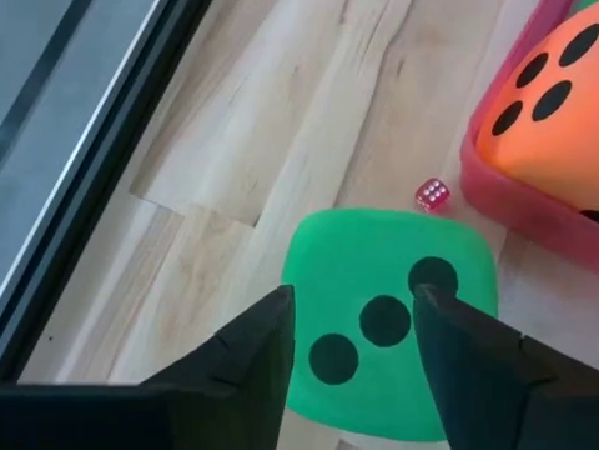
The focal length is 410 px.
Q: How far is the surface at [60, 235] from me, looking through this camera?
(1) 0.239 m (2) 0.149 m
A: 1
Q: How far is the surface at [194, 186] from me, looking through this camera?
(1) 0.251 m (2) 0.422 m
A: 1
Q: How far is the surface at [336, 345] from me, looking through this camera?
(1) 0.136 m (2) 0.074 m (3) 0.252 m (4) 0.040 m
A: 1
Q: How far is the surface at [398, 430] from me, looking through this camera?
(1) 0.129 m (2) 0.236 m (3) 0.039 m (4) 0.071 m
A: 1
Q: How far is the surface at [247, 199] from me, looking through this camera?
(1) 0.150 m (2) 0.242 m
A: 2
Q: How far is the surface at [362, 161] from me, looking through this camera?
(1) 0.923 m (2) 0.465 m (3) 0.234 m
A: 3
